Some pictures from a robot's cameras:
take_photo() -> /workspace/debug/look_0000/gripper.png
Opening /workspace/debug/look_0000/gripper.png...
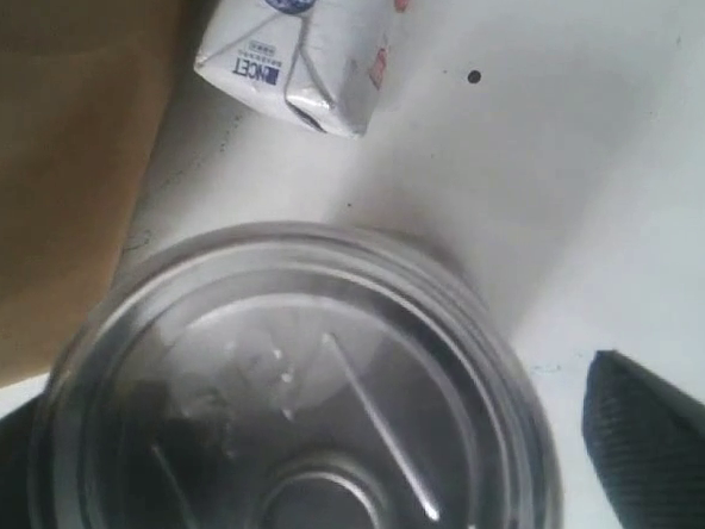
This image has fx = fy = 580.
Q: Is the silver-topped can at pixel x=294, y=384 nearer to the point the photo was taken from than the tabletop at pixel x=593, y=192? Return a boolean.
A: true
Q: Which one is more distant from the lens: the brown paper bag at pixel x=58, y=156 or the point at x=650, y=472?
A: The farther one is the brown paper bag at pixel x=58, y=156.
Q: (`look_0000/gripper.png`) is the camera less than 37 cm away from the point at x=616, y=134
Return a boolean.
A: true
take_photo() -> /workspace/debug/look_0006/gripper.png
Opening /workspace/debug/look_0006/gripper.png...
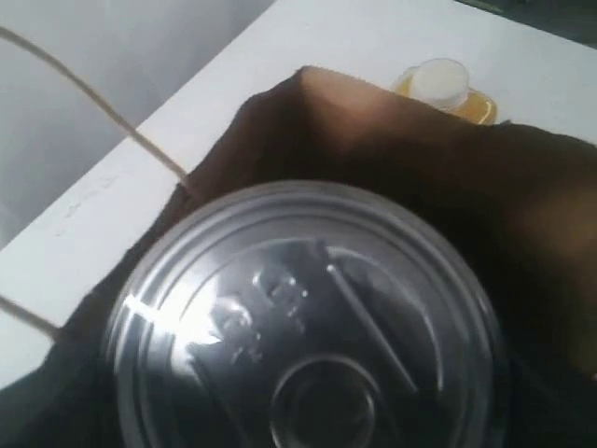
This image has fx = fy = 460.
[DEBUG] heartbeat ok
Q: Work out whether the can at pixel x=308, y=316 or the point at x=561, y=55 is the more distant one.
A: Probably the point at x=561, y=55.
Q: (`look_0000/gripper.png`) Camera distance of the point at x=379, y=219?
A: 20.3 cm.
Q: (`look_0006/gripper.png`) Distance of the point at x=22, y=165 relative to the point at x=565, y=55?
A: 64.0 cm or so.
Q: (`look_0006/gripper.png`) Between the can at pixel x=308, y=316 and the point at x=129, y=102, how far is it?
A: About 60.6 cm, straight-line.
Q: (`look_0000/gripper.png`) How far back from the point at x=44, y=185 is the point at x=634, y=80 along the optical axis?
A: Just about 4.9 cm.
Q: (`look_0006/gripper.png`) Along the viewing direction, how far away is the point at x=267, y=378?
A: Somewhere near 7.8 cm.
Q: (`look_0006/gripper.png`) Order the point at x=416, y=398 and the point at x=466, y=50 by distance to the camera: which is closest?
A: It's the point at x=416, y=398.
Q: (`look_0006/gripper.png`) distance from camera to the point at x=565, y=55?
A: Depth: 52.9 cm.
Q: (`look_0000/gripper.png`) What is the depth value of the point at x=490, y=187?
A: 19.6 cm, roughly.
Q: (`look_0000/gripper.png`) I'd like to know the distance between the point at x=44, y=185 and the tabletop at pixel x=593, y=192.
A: That's roughly 16.0 cm.
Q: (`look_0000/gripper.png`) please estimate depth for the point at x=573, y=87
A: 19.1 cm, roughly.
